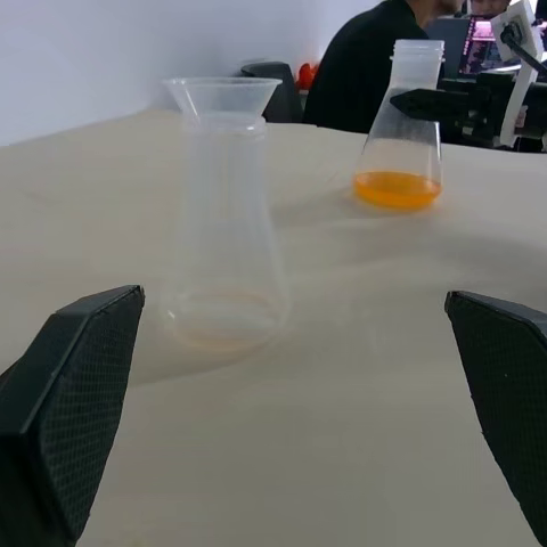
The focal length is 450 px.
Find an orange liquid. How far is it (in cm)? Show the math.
Pixel: (384, 188)
Edge pixels: (354, 190), (440, 190)
Size in the image = 440 - 354 = 86 px
Real size: about 8.2 cm
Depth = focal length * real size / size in the image = 450 * 8.2 / 86 = 42.9 cm
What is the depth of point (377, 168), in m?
0.430
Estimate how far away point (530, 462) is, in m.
0.071
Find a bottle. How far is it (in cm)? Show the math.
Pixel: (399, 165)
Edge pixels: (396, 208), (400, 40)
Size in the image = sqrt((400 - 396)^2 + (208 - 40)^2) = 168 px
Real size: about 14.8 cm
Depth = focal length * real size / size in the image = 450 * 14.8 / 168 = 39.6 cm
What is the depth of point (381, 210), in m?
0.442
